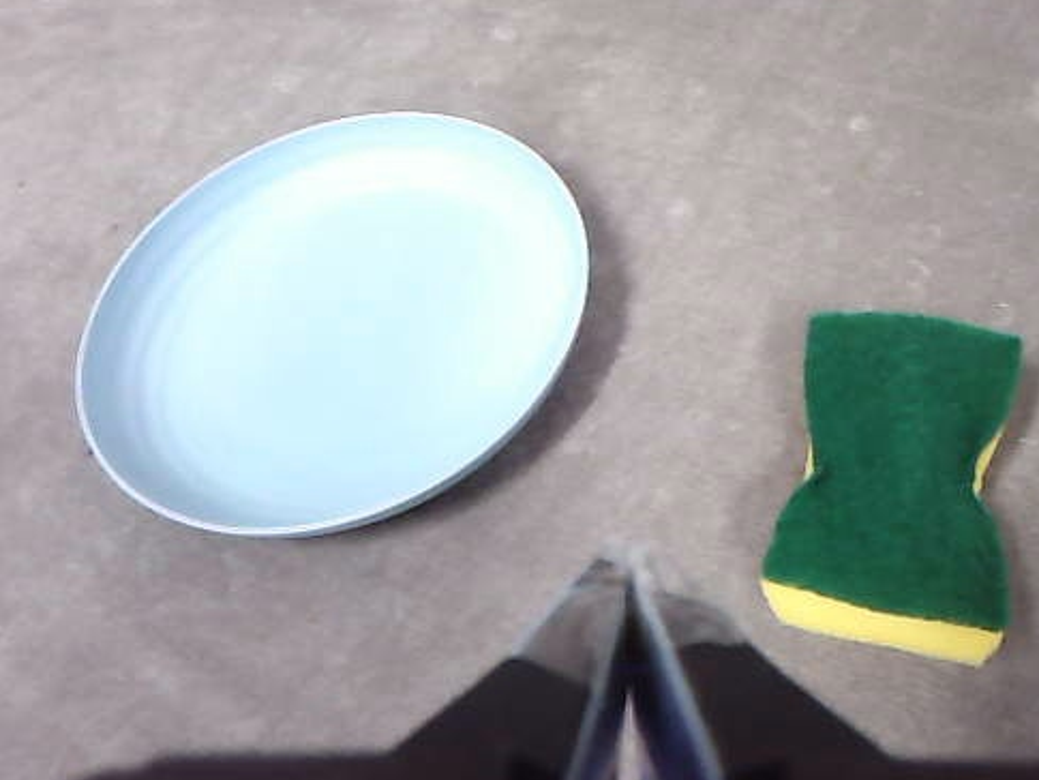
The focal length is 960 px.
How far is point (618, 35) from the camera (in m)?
0.469
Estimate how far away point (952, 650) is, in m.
0.274
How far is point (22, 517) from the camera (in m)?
0.366
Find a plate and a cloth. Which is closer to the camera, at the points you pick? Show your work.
Plate: pixel (335, 320), depth ~ 38.9 cm
Cloth: pixel (892, 476), depth ~ 28.6 cm
Depths: 28.6 < 38.9
Closer to the camera: cloth
